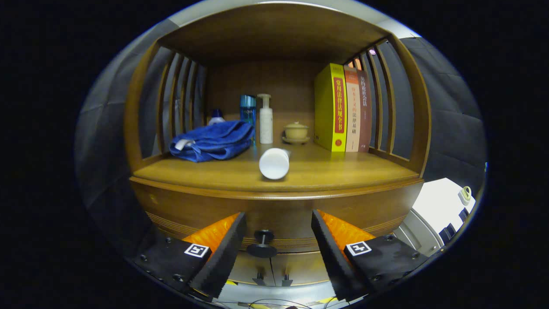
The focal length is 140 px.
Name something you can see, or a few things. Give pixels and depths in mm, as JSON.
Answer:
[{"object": "white cylindrical bottle", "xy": [274, 163], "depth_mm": 163}, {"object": "folded blue towel", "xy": [213, 140], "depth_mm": 256}, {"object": "closed drawer", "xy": [276, 216], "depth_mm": 146}, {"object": "saucer", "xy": [296, 132], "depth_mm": 409}, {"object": "white pump bottle", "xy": [266, 119], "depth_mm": 435}, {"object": "wooden countertop", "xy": [345, 173], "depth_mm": 186}]

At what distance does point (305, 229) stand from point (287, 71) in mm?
514

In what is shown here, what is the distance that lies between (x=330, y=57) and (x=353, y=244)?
54.4 cm

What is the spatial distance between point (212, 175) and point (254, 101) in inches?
12.41

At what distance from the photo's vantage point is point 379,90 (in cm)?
24.8

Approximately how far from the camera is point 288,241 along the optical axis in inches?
5.98

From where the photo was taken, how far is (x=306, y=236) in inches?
5.93

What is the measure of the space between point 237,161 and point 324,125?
0.262m

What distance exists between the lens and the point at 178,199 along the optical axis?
0.148 metres

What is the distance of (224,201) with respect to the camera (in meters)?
0.145

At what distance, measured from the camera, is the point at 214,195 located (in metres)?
0.146

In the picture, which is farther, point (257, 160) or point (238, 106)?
point (238, 106)

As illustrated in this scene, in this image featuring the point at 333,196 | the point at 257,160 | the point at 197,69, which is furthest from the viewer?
the point at 197,69

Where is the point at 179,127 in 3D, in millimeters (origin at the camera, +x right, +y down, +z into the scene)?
(-267, -87, 329)

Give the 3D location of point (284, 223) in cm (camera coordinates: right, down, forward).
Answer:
(1.0, 9.1, 14.8)

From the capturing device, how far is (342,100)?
29.7cm

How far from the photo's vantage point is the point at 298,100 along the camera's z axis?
17.70 inches

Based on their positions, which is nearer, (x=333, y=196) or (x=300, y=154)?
(x=333, y=196)
